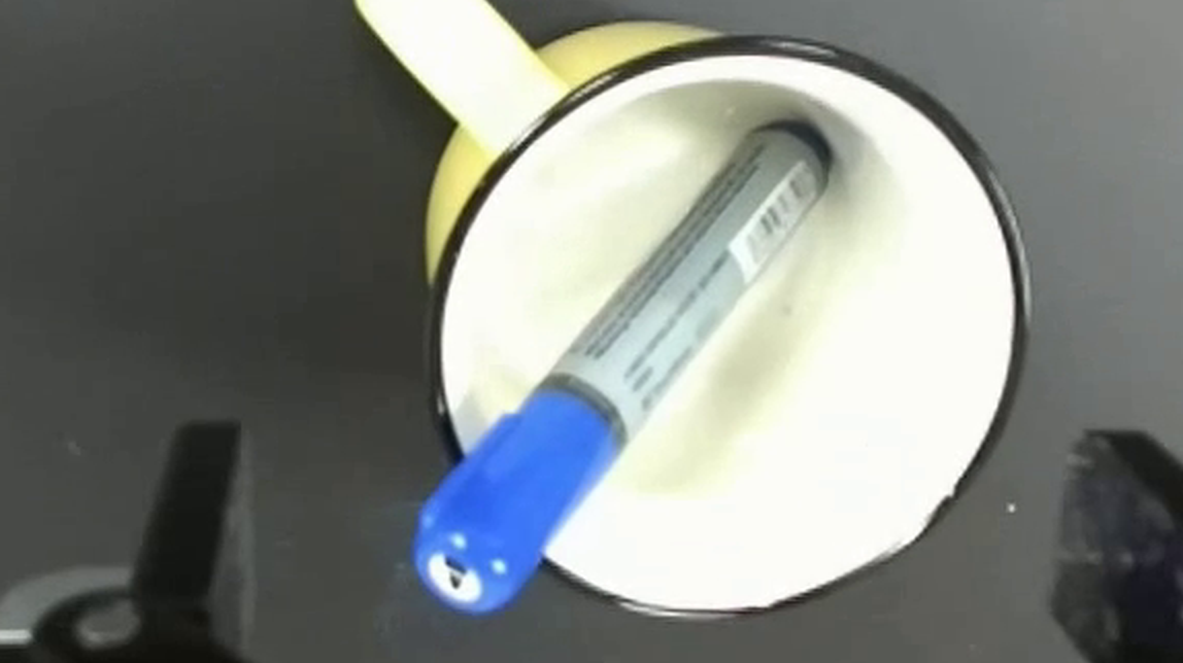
When the blue cap at pixel x=505, y=497 is moved to the yellow cup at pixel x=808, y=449, does it go right or left in the photo?
Answer: Right
Is the blue cap at pixel x=505, y=497 skinnier than 4.4 cm? Reply YES or NO.
Answer: YES
